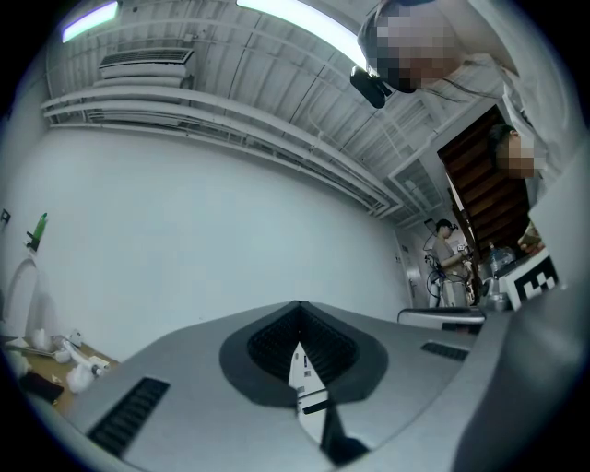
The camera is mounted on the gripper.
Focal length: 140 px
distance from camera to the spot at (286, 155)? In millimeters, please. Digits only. 1416
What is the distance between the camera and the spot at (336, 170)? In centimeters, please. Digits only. 147.6
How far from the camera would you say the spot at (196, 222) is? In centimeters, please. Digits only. 84.1
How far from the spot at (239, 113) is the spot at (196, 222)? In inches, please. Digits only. 48.8
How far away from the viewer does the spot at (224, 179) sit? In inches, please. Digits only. 43.1
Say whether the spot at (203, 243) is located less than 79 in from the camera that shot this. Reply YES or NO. YES
